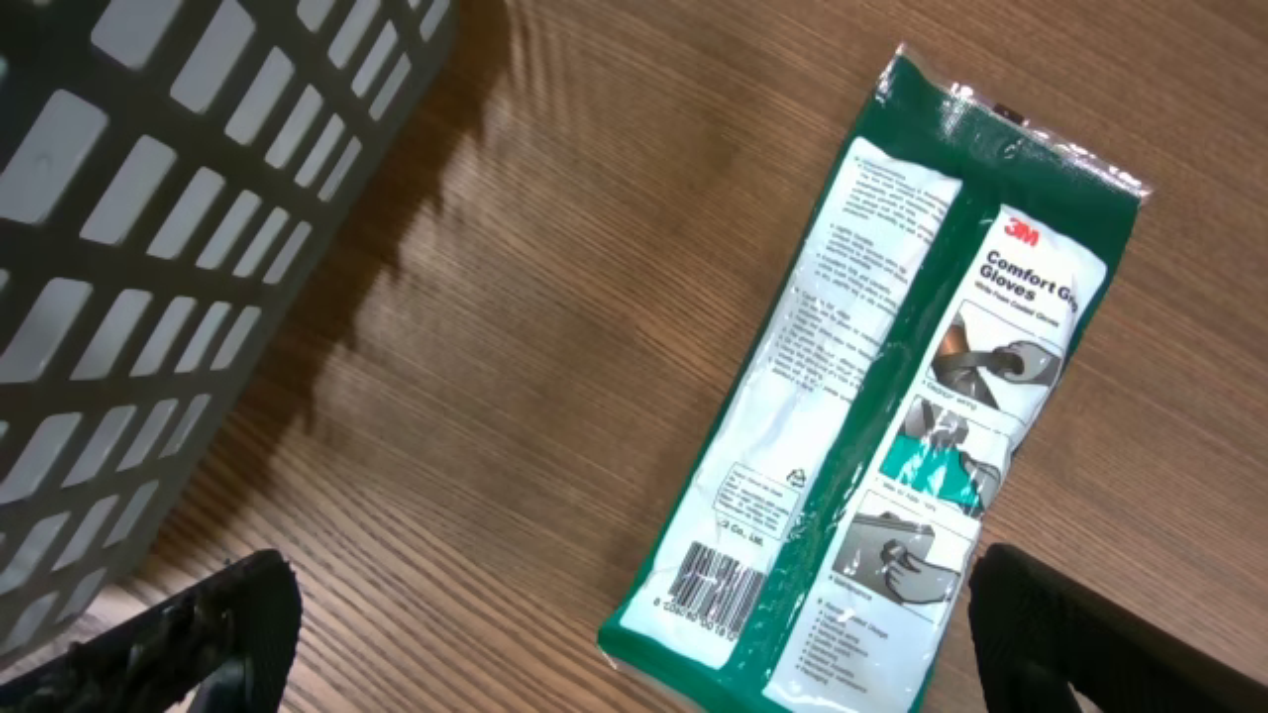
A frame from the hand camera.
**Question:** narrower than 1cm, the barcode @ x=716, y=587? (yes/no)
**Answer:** No

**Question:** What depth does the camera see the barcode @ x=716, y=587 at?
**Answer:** 0.268m

